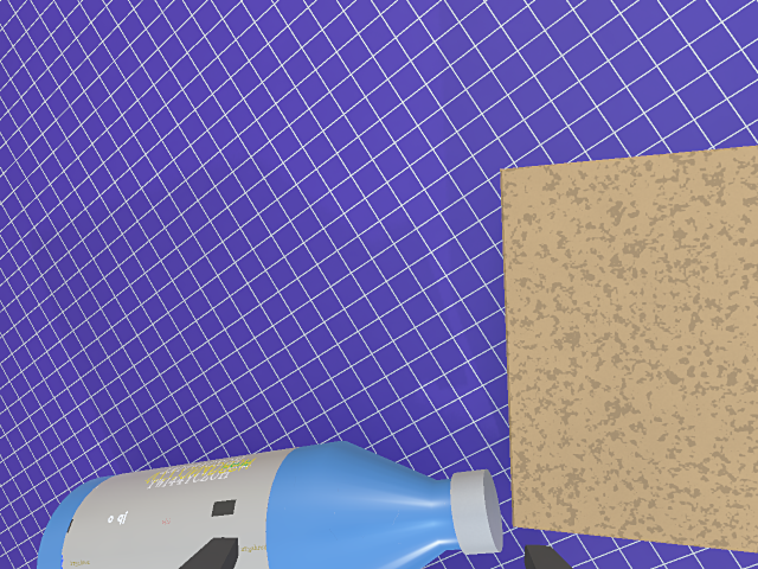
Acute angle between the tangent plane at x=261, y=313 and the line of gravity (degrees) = 90
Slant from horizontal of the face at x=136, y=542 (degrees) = 29
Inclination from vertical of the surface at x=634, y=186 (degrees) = 90
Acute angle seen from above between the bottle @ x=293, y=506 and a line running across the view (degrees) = 15
